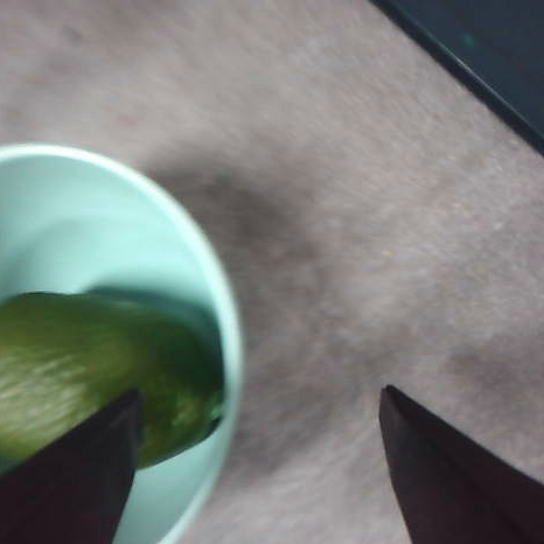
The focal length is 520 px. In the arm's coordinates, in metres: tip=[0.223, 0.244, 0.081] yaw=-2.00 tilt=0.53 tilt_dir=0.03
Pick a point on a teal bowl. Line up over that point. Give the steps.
Teal bowl: at (9, 221)
Going straight down, the gripper lands at: (303, 381)
Offset right in the image ≈ -0.088 m
Offset up in the image ≈ 0.051 m
Image right, in the arm's axes = (cos(yaw), sin(yaw)) = (cos(-2.00), sin(-2.00)) = (-0.416, -0.909)
Image up, in the arm's axes = (-sin(yaw), cos(yaw)) = (0.909, -0.416)
Move = offset right * image right + offset up * image up = -0.088 * (-0.416, -0.909) + 0.051 * (0.909, -0.416) = (0.083, 0.059) m
Target = tip + move = (0.223, 0.244) + (0.083, 0.059) = (0.306, 0.303) m
Length of the move = sqrt(0.083^2 + 0.059^2) = 0.102 m
Lined up before the move (within 0.02 m)? 0.102 >= 0.02, so no
